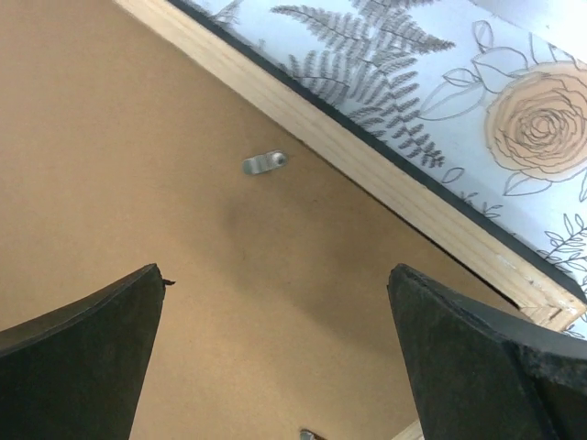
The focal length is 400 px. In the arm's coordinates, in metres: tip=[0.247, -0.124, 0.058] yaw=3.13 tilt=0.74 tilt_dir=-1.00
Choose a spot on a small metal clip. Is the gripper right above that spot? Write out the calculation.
Small metal clip: at (263, 162)
Going straight down, the gripper lands at: (311, 244)
Error right in the image ≈ -0.023 m
Error up in the image ≈ 0.037 m
Image right, in the arm's axes = (cos(yaw), sin(yaw)) = (cos(3.13), sin(3.13)) = (-1.000, 0.012)
Image up, in the arm's axes = (-sin(yaw), cos(yaw)) = (-0.012, -1.000)
Move = error right × image right + error up × image up = -0.023 × (-1.000, 0.012) + 0.037 × (-0.012, -1.000) = (0.023, -0.037) m
Target = tip + move = (0.247, -0.124) + (0.023, -0.037) = (0.270, -0.161) m
Length of the move = √(0.023² + (-0.037)²) = 0.044 m
Lined up (within 0.02 m)? 0.044 ≥ 0.02, so no
